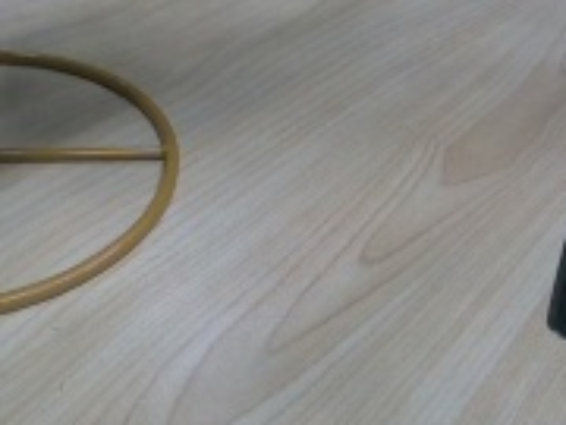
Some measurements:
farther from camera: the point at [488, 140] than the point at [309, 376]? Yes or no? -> yes
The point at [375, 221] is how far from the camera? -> I'd say 9.5 inches.
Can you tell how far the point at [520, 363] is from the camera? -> Somewhere near 7.9 inches.
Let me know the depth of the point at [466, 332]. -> Estimated at 8.2 inches.
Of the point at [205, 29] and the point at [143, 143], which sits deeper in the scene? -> Looks like the point at [205, 29].
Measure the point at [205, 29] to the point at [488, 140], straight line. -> I'd say 5.8 inches.
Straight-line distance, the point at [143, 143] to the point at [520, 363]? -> I'd say 5.7 inches.
